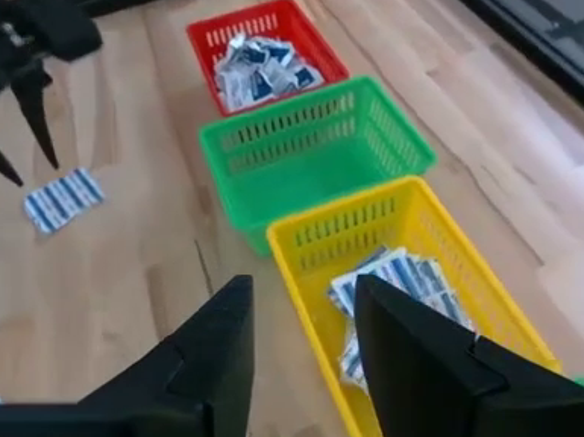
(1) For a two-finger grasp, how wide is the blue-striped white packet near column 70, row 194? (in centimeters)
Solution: About 6.4 cm.
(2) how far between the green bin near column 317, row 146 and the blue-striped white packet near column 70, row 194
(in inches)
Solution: Around 8.9 in, point to point.
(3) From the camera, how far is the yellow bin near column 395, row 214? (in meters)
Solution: The camera is 0.352 m from the yellow bin near column 395, row 214.
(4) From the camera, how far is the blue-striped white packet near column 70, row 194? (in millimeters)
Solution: Its depth is about 444 mm.
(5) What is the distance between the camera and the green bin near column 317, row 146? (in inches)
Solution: 17.2 in or so.
